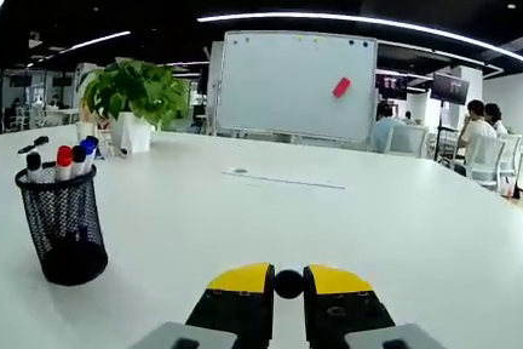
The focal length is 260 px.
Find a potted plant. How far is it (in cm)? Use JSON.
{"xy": [130, 101], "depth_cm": 62.3}
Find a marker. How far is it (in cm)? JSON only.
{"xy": [288, 282], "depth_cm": 10.4}
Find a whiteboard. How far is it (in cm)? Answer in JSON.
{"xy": [294, 85], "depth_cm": 138.2}
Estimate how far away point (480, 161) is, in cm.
209.7
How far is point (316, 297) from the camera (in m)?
0.078
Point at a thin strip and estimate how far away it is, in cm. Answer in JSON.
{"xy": [279, 179], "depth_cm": 57.4}
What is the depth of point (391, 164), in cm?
82.6
